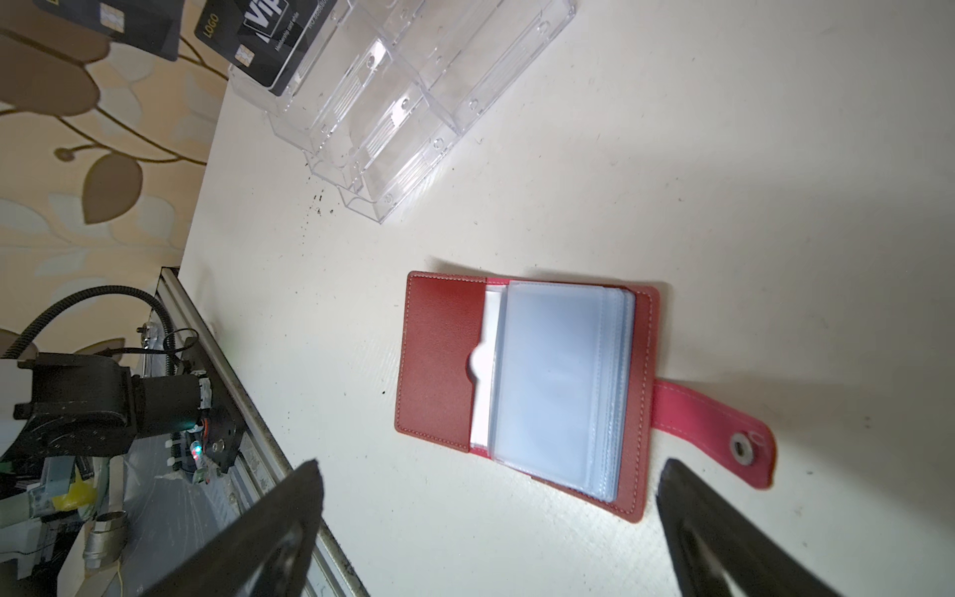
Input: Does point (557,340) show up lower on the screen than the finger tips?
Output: No.
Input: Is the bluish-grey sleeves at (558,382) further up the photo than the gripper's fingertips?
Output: Yes.
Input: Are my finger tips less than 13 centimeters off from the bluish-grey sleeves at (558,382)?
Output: yes
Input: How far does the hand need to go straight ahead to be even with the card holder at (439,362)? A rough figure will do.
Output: About 4 inches.
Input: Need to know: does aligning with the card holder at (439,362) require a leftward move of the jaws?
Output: yes
